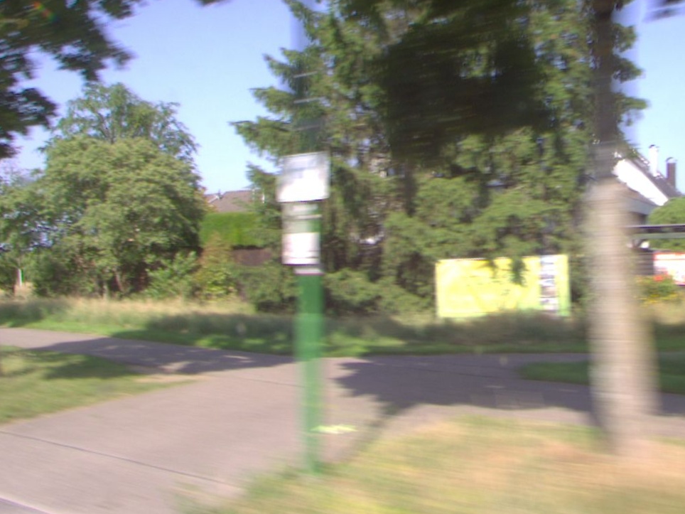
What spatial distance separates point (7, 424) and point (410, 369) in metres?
4.83

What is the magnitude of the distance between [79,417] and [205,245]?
84.5 feet

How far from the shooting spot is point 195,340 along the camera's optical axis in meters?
14.9

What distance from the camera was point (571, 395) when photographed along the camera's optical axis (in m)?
7.30

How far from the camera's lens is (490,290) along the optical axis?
18014 millimetres

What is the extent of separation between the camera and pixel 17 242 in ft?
106

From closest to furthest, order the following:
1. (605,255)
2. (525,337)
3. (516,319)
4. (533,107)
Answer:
(605,255)
(533,107)
(525,337)
(516,319)

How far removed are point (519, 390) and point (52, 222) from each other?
28.1 m

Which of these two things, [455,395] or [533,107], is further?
[455,395]

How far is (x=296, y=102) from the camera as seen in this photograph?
15.9ft

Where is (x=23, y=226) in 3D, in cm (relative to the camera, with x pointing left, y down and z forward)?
(1306, -119, 3176)

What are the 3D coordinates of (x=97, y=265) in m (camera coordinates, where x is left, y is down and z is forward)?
(9.72, 0.38, 30.30)

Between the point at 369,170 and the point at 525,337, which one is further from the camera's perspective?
the point at 369,170

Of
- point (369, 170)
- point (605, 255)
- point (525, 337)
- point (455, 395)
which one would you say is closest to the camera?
point (605, 255)

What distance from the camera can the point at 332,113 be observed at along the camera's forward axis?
16.1 ft

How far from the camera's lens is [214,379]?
9110mm

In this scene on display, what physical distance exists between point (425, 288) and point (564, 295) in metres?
3.75

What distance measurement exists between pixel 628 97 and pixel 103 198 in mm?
31385

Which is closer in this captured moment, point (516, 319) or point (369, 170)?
point (516, 319)

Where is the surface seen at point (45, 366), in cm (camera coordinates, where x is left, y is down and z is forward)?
(387, 141, 999)

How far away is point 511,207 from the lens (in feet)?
58.9

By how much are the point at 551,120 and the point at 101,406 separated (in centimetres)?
550

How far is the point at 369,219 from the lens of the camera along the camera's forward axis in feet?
70.2
